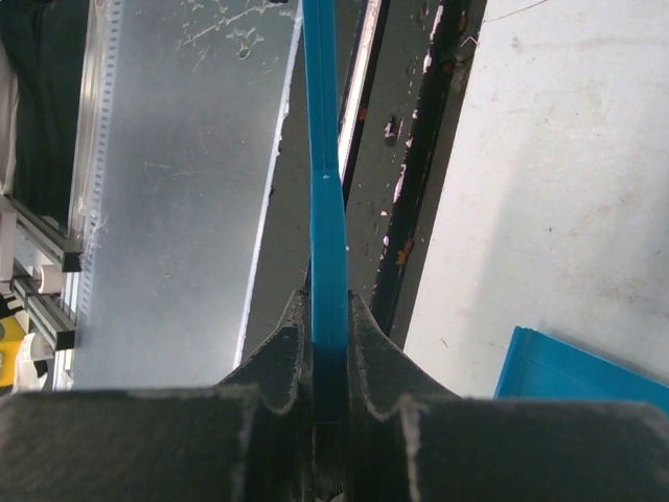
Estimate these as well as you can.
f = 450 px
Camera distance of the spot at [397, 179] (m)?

Roughly 0.286 metres from the viewpoint.

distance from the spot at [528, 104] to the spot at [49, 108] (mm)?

Just about 883 millimetres.

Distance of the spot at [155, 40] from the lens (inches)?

Around 19.7 inches.

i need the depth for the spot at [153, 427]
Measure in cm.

That's 3.3 centimetres.

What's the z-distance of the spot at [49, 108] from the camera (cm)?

About 82.6 centimetres.

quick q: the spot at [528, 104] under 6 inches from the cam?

no

